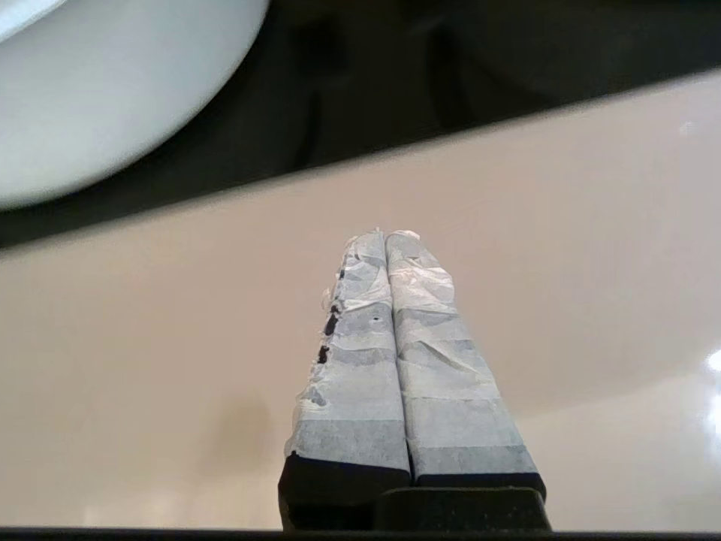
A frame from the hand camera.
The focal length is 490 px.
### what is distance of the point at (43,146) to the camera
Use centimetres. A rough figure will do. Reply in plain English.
The point at (43,146) has a depth from the camera of 28 centimetres.

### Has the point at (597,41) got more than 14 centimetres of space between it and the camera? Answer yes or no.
Yes

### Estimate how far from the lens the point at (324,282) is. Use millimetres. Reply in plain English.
From the lens, the point at (324,282) is about 263 millimetres away.

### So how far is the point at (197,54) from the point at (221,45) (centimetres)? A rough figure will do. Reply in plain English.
The distance separating the point at (197,54) and the point at (221,45) is roughly 2 centimetres.

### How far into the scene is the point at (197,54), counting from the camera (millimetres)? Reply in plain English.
From where the picture was taken, the point at (197,54) is about 301 millimetres away.

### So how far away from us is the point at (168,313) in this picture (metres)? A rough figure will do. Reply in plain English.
The depth of the point at (168,313) is 0.27 metres.

